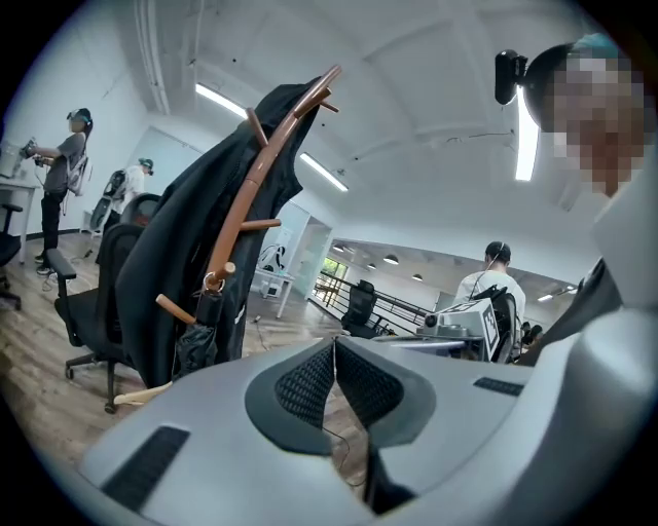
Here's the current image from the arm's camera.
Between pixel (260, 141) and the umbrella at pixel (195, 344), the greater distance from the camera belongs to pixel (260, 141).
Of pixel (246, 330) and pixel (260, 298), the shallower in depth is pixel (246, 330).
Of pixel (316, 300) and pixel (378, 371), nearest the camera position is pixel (378, 371).
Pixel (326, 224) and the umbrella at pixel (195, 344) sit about 4.70 m from each other.
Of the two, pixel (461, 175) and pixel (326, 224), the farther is pixel (326, 224).
